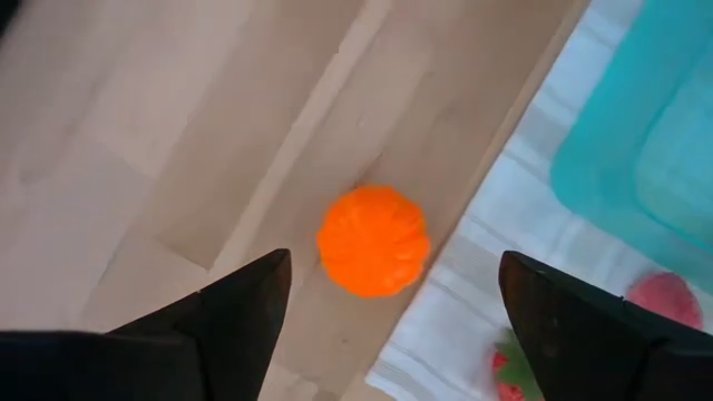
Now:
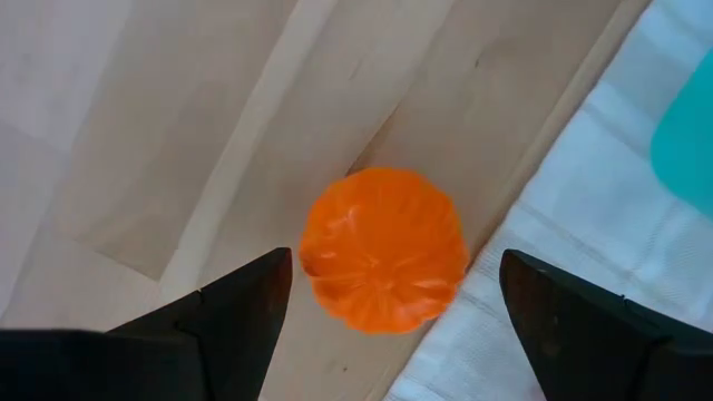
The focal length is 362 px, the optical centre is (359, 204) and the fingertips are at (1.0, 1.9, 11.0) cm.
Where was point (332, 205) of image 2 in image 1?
[342, 208]
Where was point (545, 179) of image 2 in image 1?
[483, 198]
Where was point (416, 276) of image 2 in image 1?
[396, 252]
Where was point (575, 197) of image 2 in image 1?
[504, 210]
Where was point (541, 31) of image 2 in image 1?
[475, 102]
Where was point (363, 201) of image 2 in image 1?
[362, 204]
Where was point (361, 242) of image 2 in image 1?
[361, 229]
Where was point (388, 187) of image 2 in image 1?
[378, 196]
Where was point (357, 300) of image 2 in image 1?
[356, 269]
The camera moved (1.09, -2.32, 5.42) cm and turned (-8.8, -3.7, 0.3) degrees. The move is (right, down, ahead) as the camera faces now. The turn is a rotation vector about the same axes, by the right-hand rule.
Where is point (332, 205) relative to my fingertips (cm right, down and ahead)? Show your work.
Match in image 1: (342, 208)
Lens distortion: small
Without the rotation = (342, 208) rotated by (8.8, 3.7, -0.3) degrees = (365, 152)
Shift in y = 152 - 205 = -53 px
Pixels from centre = 152 - 204 = -52 px
Depth = (focal length * move down - pixels from centre * move ahead) / shift = (362 * (-2.32) - (-52) * 5.42) / (-53) = (-839.84 - (-281.84)) / (-53) = -558 / (-53) = 10.5 cm
Right of the camera = (x - centre x) * depth / focal length = (332 - 359) * 10.5 / 362 = -0.8 cm
Down from the camera = (y - centre y) * depth / focal length = (205 - 204) * 10.5 / 362 = 0.0 cm
From the fingertips = (right, down, depth) - fingertips = (-0.8, 0.0, 10.5) - (1.0, 1.9, 11.0) = (-1.8, -1.9, -0.5) cm
Between the fingers? no
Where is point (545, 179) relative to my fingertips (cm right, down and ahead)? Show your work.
Match in image 1: (483, 198)
Lens distortion: small
Without the rotation = (483, 198) rotated by (8.8, 3.7, -0.3) degrees = (512, 140)
Shift in y = 140 - 179 = -39 px
Pixels from centre = 140 - 204 = -64 px
Depth = (focal length * move down - pixels from centre * move ahead) / shift = (362 * (-2.32) - (-64) * 5.42) / (-39) = (-839.84 - (-346.88)) / (-39) = -492.96 / (-39) = 12.6 cm
Right of the camera = (x - centre x) * depth / focal length = (545 - 359) * 12.6 / 362 = 6.5 cm
Down from the camera = (y - centre y) * depth / focal length = (179 - 204) * 12.6 / 362 = -0.9 cm
From the fingertips = (right, down, depth) - fingertips = (6.5, -0.9, 12.6) - (1.0, 1.9, 11.0) = (5.5, -2.8, 1.6) cm
Between the fingers? no
